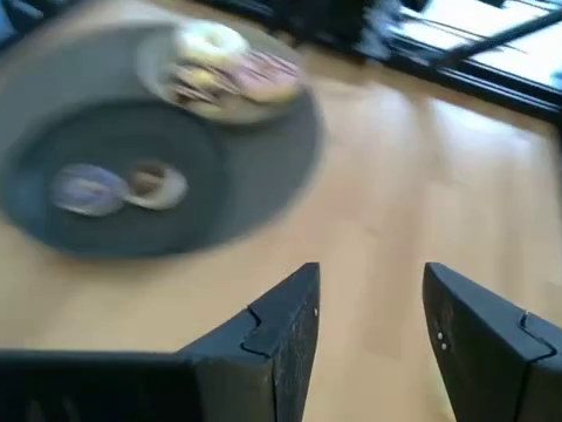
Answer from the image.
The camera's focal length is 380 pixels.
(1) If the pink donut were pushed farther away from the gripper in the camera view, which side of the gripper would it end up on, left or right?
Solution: left
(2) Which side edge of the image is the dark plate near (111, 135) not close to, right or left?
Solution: right
